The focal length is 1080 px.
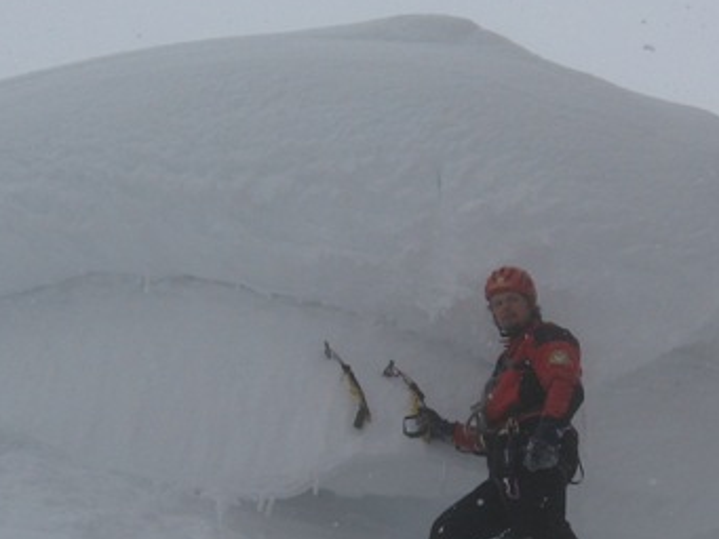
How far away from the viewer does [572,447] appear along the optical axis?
5.06 m

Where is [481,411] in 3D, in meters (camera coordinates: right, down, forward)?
(0.59, 0.69, 5.19)

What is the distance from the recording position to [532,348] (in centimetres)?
506

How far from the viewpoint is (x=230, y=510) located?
5224 mm

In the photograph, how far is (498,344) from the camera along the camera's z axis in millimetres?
5648

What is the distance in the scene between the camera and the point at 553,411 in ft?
15.8

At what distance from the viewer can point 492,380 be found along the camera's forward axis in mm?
5165

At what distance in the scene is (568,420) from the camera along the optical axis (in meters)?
4.83

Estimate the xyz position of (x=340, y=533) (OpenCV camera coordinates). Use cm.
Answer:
(-10, 142, 573)

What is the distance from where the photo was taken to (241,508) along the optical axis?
5.28 m

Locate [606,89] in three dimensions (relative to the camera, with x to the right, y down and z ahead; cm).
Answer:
(157, -114, 696)

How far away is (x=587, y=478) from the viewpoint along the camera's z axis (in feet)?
19.2
